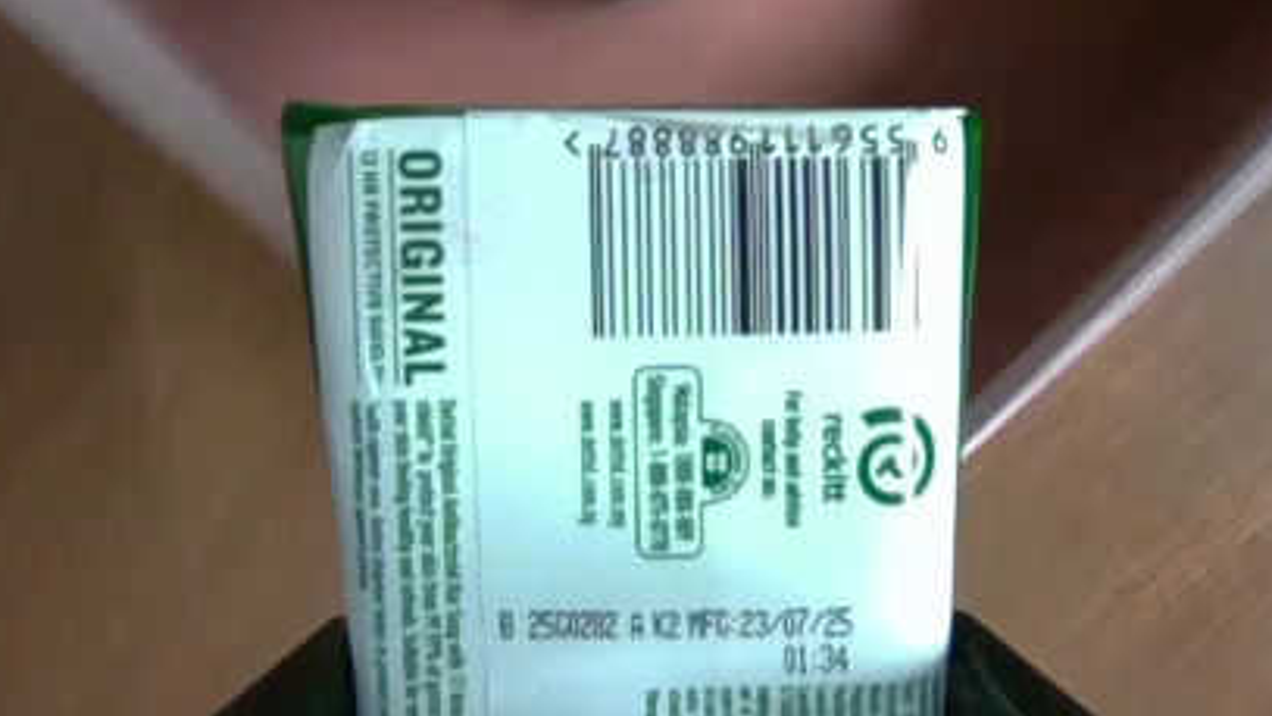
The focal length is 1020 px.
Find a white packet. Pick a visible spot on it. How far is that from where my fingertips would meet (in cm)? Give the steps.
Where the fingertips would meet: pixel (650, 668), depth ≈ 9.5 cm
White packet: pixel (639, 301), depth ≈ 6.8 cm
Ahead = object depth − fingertip depth = 6.8 − 9.5 = -2.7 cm
Right of the fingertips ≈ 0.0 cm
Down from the fingertips ≈ -3.4 cm
Straight-line distance = √(ahead² + right² + down²) = √((-2.7)² + 0.0² + (-3.4)²) = 4.3 cm
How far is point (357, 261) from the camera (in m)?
0.07
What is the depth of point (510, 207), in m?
0.07
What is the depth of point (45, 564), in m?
0.30
